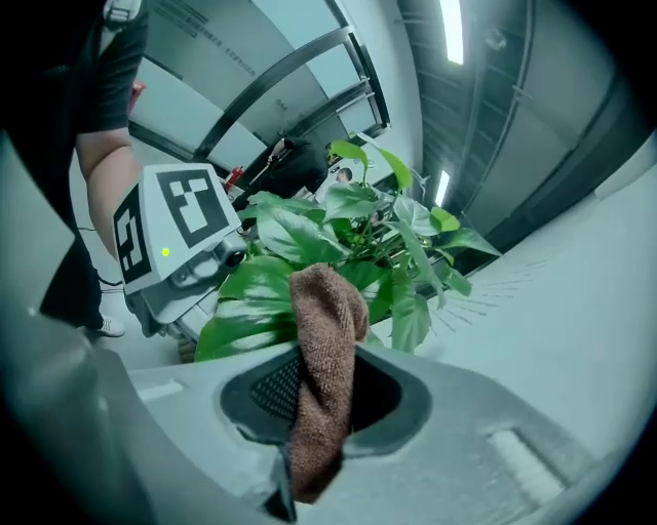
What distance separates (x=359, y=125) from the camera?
6.534 ft

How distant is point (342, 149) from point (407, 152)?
3.52 metres

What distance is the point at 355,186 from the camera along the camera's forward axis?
25.1 cm

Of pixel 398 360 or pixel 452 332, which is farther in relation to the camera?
pixel 452 332

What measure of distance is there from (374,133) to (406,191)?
86.76 inches

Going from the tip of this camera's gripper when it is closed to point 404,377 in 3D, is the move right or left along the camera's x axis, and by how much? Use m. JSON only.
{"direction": "right", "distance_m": 0.038}

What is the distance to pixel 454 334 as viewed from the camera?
431 mm

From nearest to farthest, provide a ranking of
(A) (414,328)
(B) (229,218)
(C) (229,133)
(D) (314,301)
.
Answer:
1. (D) (314,301)
2. (B) (229,218)
3. (A) (414,328)
4. (C) (229,133)

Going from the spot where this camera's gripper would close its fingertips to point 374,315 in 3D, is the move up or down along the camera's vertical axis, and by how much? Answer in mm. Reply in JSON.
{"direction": "down", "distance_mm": 34}

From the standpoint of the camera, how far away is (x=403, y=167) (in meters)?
0.19

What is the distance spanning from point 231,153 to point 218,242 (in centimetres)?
250.5

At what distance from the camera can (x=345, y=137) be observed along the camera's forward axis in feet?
6.99

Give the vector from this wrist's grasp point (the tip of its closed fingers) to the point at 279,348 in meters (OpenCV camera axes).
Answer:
(-0.022, -0.003, -0.026)

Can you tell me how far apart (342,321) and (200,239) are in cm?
10.5

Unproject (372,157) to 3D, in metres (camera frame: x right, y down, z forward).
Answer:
(0.796, -2.013, 2.613)

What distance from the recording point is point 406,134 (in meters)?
2.31

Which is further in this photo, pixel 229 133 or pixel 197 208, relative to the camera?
pixel 229 133

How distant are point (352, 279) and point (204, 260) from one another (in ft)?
0.69

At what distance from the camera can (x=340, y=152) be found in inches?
13.89

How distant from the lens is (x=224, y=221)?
110 millimetres

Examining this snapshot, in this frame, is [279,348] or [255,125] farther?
[255,125]

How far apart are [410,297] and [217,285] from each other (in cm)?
24.4

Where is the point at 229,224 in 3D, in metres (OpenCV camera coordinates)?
(-0.086, -0.032, 0.116)

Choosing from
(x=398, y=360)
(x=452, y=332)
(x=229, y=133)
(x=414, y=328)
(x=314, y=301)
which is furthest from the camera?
(x=229, y=133)

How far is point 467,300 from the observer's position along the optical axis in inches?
27.64

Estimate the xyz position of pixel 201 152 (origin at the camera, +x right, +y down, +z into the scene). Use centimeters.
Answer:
(-170.6, -145.1, 144.1)

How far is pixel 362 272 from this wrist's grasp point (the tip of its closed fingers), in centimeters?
17.4
